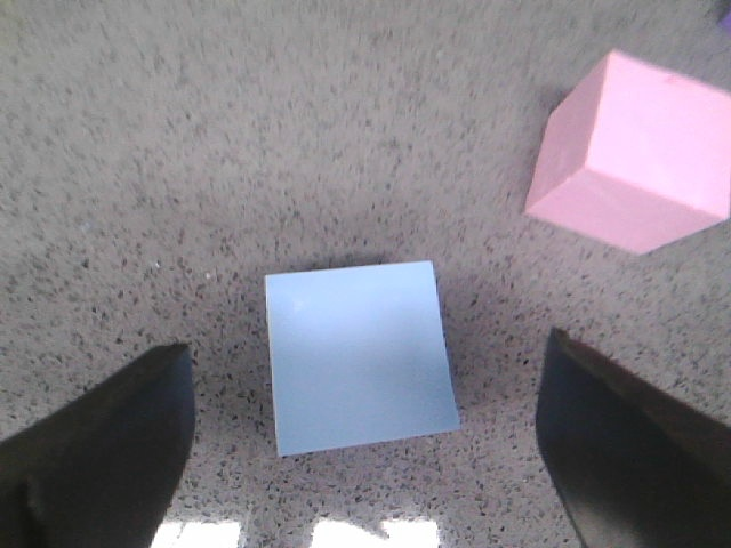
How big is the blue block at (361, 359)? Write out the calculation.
Actual span ≈ 5.9 cm
Opposite edges: (353, 268), (369, 443)
Span in pixels = √((369 - 353)² + (443 - 268)²) = 176 px
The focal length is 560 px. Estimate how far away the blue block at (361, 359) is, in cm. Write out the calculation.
Depth = focal length × actual span / span in pixels = 560 × 5.9 / 176 = 18.8 cm
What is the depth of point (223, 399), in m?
0.24
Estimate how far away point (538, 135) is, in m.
0.29
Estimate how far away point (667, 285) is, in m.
0.28
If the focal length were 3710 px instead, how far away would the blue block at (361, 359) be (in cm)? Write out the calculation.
Depth = focal length × actual span / span in pixels = 3710 × 5.9 / 176 = 124.4 cm
